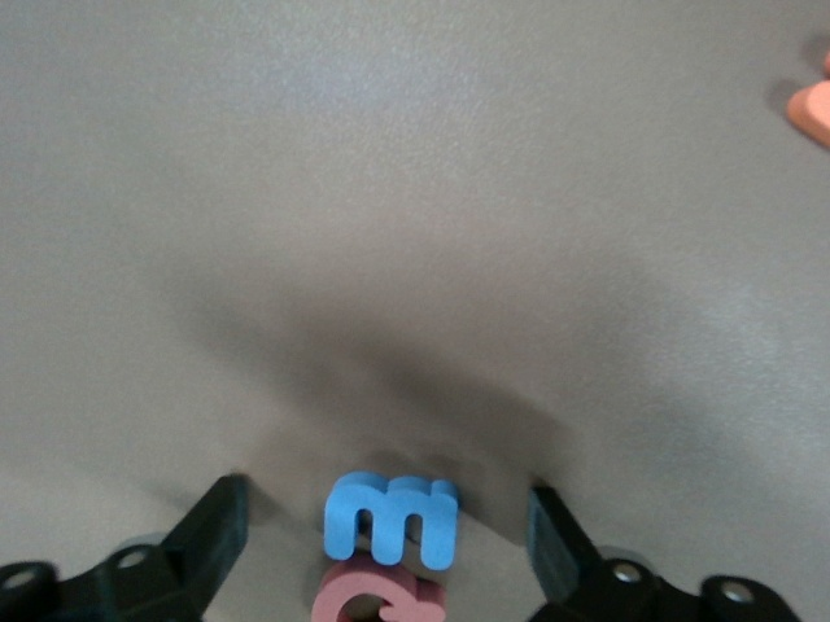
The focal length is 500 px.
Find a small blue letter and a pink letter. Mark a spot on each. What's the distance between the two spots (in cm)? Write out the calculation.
Small blue letter: at (392, 520), depth ≈ 13.7 cm
Pink letter: at (378, 601), depth ≈ 15.1 cm
Offset across the image ≈ 3.1 cm
Depth offset = 15.1 - 13.7 = 1.4 cm
Straight-line distance = √(offset across the image² + depth offset²) = √(3.1² + 1.4²) = 3.4 cm
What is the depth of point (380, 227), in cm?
12.9
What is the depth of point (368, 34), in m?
0.12
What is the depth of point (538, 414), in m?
0.14
